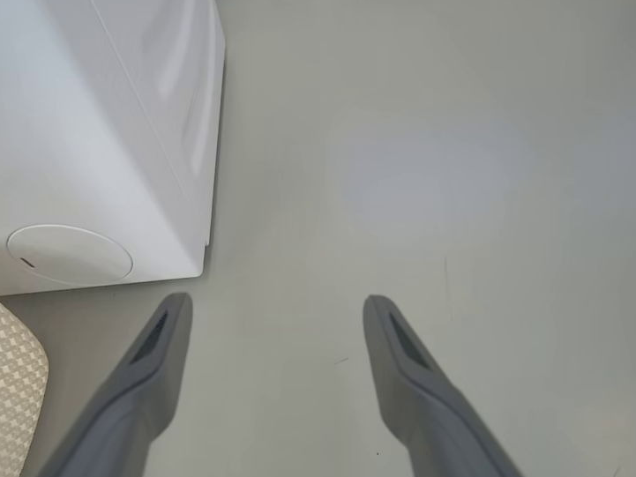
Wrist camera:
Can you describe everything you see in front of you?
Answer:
A smooth grey surface fills most of the view, with a few faint scratches and marks. The lower corner of a white appliance with an oval-looking round cover is at the upper left, and part of a beige woven-patterned object shows at the left edge. Two grey gripper fingers reach in from the bottom with nothing between them.
Work out which of the surface at (80,376) and the surface at (536,189) is closer to the camera.
Answer:
surface at (80,376)
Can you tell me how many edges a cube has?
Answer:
Twelve edges
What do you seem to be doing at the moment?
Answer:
Possibly approaching a white appliance, gripper empty
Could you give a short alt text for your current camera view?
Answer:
Open gripper above grey surface beside white appliance
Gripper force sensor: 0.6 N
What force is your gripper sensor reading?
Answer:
My gripper force sensor reads 0.6 N.
